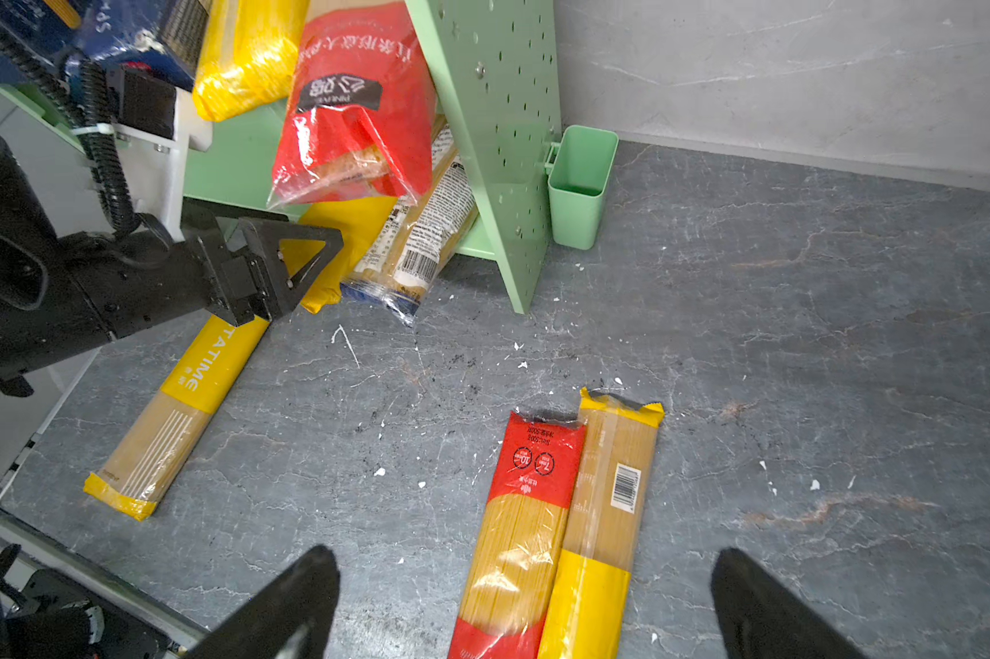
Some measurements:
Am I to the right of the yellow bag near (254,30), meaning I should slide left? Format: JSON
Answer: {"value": true}
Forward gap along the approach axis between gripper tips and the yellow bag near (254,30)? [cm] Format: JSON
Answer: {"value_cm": 23.4}
